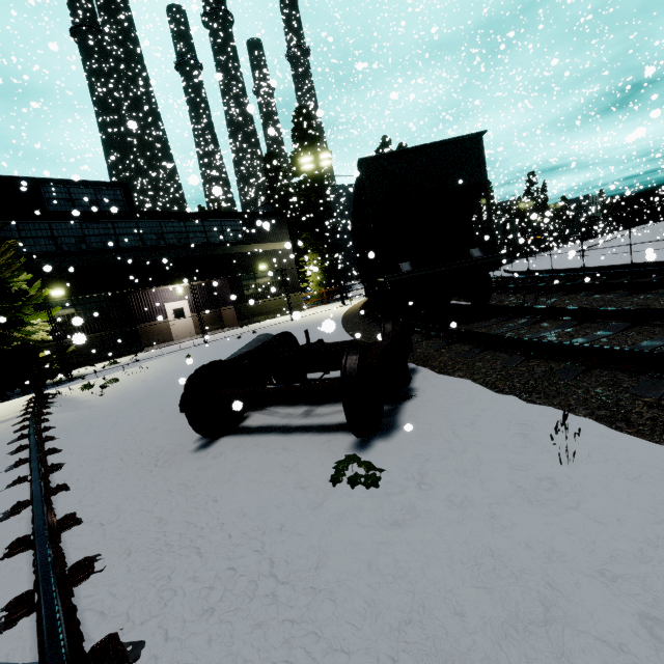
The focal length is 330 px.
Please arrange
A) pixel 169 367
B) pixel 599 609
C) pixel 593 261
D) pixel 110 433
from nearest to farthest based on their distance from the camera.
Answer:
pixel 599 609, pixel 110 433, pixel 169 367, pixel 593 261

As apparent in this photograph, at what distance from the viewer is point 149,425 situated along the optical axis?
541cm

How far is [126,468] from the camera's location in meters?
3.79

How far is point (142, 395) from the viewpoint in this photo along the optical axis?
25.4 feet

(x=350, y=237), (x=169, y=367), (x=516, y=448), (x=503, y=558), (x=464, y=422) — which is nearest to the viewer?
(x=503, y=558)

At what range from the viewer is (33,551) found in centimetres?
250

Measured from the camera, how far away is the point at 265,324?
21328 mm

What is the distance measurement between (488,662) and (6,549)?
3.45 metres

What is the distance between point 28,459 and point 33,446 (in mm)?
251

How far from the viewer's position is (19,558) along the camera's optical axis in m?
2.44

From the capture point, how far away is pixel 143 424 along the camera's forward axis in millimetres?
5539

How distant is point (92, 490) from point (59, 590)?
1507 millimetres

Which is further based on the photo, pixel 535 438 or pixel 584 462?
pixel 535 438

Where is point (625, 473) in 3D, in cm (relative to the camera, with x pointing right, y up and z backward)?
(203, -98, -230)

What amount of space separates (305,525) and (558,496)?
1.74 meters

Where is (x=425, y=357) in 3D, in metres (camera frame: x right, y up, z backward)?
(1.71, -0.46, -6.03)

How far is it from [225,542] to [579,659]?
2.02 m

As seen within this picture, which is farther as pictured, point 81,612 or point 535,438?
point 535,438

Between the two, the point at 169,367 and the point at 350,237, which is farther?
the point at 350,237

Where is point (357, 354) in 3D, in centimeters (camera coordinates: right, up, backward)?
(26, -23, -343)

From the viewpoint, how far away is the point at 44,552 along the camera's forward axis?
2191 millimetres

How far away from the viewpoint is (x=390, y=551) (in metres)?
2.04

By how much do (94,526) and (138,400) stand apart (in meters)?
5.18
